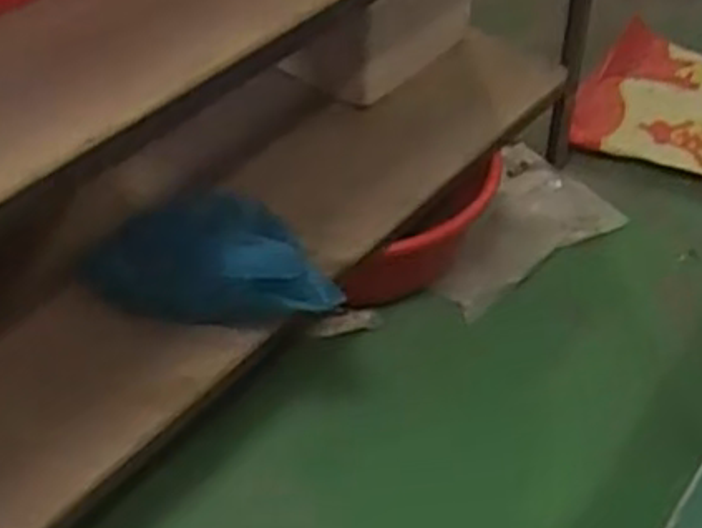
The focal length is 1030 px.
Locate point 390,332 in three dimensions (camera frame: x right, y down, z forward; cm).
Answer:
(5.7, 9.9, 146.6)

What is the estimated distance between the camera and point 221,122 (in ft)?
4.835

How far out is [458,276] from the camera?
149.4 centimetres

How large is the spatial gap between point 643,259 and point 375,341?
444 mm

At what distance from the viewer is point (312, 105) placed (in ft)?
4.853

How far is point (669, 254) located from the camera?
156.2 centimetres

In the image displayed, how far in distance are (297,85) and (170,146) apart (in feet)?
0.661

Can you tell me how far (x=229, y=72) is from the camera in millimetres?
905

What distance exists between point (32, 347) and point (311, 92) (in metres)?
0.563

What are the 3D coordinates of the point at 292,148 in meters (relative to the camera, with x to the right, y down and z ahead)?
(-0.079, -0.157, 1.408)

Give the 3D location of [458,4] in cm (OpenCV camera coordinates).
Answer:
(15.2, -36.4, 144.0)

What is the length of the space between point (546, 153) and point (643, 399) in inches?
18.46

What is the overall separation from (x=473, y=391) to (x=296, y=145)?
0.416 meters

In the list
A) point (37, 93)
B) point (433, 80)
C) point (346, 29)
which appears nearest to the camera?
point (37, 93)

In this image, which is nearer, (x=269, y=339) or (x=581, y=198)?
(x=269, y=339)

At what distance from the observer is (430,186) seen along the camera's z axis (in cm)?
140.9

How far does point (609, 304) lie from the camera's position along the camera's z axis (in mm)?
1515

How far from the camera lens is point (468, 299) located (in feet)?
4.934

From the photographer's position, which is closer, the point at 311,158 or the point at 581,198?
the point at 311,158

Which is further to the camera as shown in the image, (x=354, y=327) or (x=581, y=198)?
(x=581, y=198)

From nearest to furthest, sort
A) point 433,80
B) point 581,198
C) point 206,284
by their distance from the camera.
1. point 206,284
2. point 433,80
3. point 581,198

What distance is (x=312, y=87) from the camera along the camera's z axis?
1.471 m

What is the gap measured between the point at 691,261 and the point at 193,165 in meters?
0.763
